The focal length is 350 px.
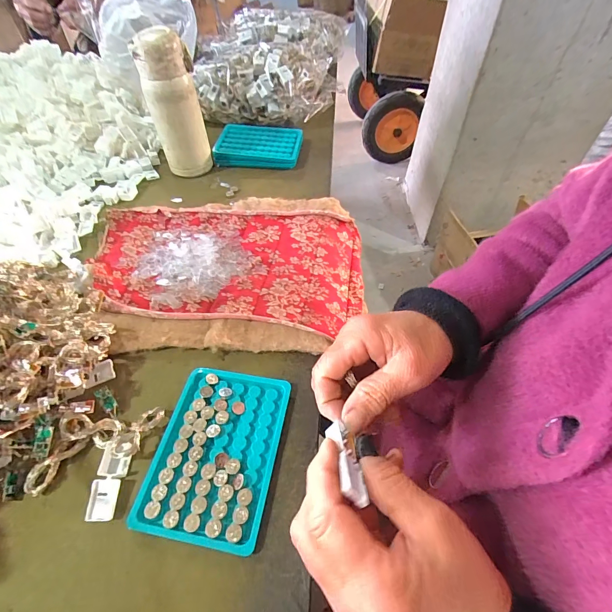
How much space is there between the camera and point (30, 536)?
251 mm

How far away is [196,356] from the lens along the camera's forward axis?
342 millimetres

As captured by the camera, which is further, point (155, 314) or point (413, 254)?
point (413, 254)

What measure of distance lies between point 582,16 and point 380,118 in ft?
2.74

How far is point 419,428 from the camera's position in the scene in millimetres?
359

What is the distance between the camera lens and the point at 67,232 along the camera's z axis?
44.7 centimetres

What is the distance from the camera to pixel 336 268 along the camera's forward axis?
0.41 meters

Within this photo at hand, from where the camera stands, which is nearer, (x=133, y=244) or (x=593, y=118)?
(x=133, y=244)

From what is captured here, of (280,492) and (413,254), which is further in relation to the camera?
(413,254)

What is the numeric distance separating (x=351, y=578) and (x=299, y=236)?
348mm

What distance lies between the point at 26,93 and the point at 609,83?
1.36m

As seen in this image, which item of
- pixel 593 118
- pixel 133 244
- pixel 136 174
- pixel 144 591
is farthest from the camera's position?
pixel 593 118

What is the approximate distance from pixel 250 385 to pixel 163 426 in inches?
3.21

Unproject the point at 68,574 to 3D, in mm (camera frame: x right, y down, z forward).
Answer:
(-162, 184, 236)

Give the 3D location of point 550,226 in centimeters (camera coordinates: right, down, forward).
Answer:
(22.6, -7.4, 32.0)

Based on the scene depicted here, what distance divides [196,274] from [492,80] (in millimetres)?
995

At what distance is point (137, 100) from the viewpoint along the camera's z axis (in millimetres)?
617

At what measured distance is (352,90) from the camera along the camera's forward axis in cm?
194.7

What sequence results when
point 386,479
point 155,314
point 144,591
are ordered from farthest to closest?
point 155,314 → point 144,591 → point 386,479

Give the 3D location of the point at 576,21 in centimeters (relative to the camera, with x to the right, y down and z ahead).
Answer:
(66.5, -69.8, 84.7)

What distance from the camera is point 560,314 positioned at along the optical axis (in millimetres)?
238

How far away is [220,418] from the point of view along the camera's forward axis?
11.57 inches

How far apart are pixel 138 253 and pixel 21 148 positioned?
0.29 metres
